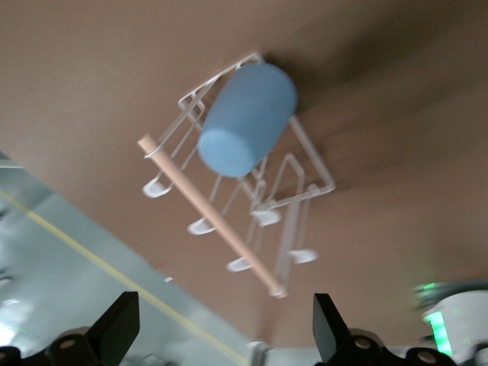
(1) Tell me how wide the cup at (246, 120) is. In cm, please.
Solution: about 7 cm
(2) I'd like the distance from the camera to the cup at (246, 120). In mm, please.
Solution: about 264 mm
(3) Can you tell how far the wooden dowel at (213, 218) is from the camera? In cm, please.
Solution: about 30 cm
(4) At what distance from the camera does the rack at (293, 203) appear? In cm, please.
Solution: about 47 cm
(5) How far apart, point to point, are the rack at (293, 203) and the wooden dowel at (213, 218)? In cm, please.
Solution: about 21 cm
